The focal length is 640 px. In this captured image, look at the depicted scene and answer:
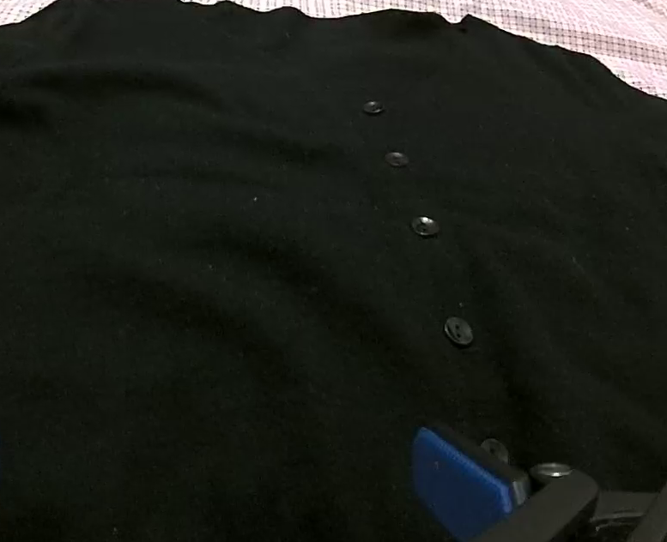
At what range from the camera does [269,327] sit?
0.224 metres

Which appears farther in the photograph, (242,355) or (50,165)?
(50,165)

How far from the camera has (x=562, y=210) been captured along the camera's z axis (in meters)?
0.315

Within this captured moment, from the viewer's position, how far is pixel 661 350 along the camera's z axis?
25.8 cm

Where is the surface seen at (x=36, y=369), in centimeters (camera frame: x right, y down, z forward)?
(-9.7, 3.3, 19.4)

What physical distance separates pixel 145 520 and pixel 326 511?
2.11 inches

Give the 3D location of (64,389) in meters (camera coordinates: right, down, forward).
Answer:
(-0.086, 0.039, 0.192)

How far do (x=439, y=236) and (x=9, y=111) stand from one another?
21.3cm

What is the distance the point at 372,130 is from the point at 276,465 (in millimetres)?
200

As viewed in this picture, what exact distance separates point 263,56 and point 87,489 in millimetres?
292

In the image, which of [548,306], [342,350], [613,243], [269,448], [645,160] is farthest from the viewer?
[645,160]

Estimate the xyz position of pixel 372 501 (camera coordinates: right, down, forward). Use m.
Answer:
(0.014, 0.070, 0.188)

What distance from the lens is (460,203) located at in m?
0.300

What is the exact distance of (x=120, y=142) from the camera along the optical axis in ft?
0.942

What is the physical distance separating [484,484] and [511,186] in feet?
0.772

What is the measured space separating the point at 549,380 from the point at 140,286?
0.513ft

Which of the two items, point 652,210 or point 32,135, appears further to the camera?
point 652,210

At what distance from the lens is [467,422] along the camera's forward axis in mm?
214

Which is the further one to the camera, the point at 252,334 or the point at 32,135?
the point at 32,135

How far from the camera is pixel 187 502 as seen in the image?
176 millimetres

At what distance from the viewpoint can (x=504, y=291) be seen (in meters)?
0.258

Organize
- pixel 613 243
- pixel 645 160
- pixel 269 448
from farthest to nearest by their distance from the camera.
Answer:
pixel 645 160
pixel 613 243
pixel 269 448

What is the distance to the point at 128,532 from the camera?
0.544 ft
